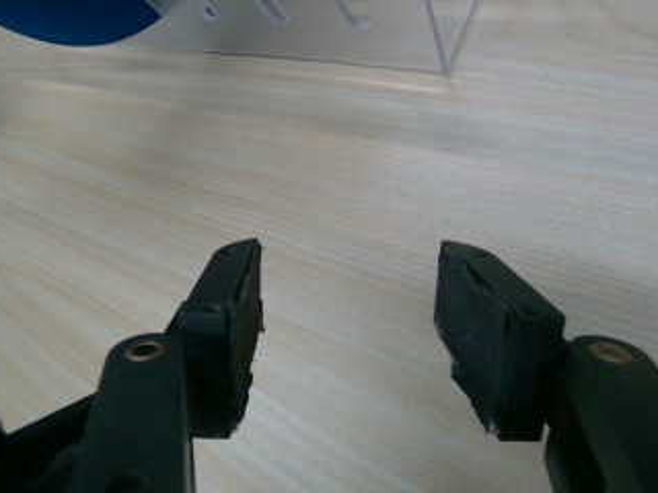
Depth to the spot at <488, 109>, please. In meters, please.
0.167 meters
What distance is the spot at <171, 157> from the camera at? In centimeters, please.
22.9 centimeters
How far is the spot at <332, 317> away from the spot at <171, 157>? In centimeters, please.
12.6 centimeters
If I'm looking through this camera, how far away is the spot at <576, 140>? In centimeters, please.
15.1 centimeters
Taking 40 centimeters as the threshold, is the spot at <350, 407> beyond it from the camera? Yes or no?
No
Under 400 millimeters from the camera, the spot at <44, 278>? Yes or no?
Yes
